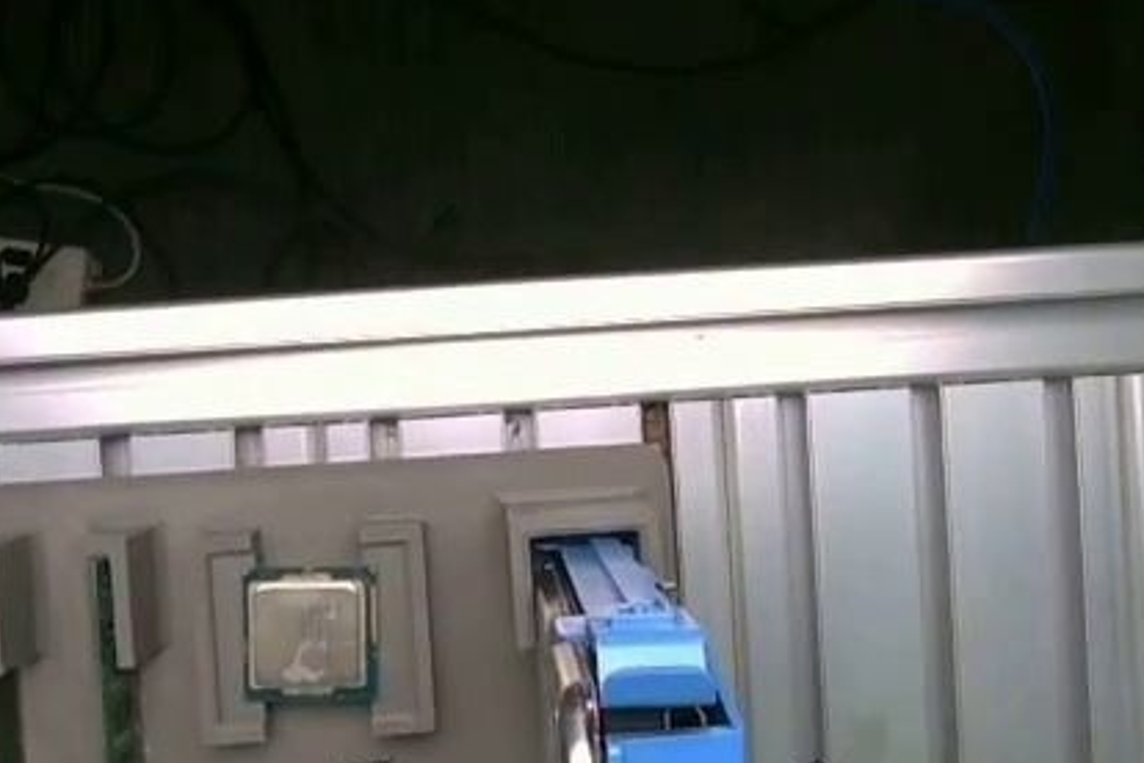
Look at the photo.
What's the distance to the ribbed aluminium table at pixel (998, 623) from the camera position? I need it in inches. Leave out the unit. 12.6
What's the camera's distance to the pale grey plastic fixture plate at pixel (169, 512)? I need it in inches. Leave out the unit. 12.2
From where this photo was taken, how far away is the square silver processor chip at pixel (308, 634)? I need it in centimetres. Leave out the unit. 29.9
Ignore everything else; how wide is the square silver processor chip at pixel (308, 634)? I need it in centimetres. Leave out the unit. 3.5
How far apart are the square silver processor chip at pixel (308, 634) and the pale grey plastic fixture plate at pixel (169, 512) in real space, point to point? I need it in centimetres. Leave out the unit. 5.3
